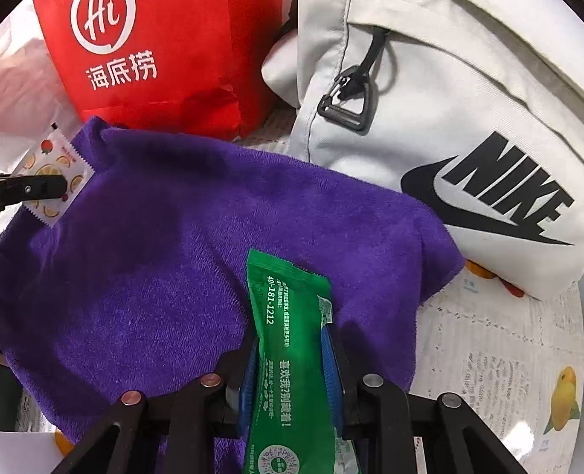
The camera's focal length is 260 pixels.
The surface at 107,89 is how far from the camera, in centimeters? It's about 17.6 centimeters away.
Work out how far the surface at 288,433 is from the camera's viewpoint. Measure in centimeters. 7.5 centimeters.
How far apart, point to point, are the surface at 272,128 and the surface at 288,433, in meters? Close to 0.246 meters.
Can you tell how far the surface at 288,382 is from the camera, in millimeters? Estimated at 88 millimeters.
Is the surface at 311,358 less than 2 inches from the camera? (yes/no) No
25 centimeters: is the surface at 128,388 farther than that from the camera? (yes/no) No
